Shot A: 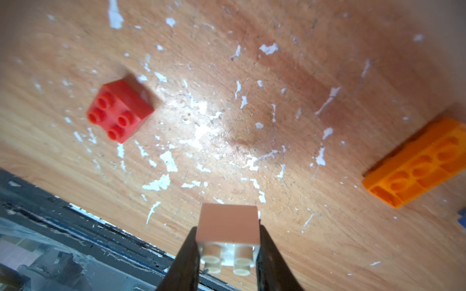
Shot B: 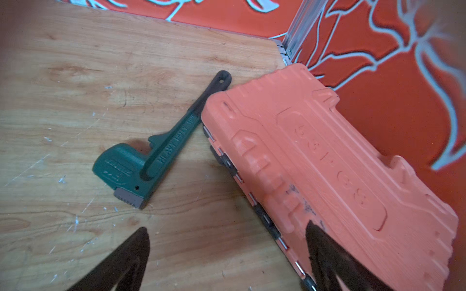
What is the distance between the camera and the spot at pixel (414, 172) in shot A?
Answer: 4.6 inches
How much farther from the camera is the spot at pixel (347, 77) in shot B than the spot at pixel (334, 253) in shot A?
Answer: 3.7 inches
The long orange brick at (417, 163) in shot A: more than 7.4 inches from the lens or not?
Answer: no
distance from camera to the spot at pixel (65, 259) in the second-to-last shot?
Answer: 11.2 inches
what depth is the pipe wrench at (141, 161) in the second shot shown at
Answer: 6.5 inches
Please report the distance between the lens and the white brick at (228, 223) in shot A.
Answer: 3.3 inches
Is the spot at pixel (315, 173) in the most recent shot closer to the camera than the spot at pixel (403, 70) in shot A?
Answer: no
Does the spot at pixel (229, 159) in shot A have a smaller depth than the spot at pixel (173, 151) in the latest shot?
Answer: yes
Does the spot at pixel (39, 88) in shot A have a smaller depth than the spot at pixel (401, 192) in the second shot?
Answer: yes
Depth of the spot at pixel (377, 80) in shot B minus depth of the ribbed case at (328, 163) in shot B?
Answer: 2.6 inches
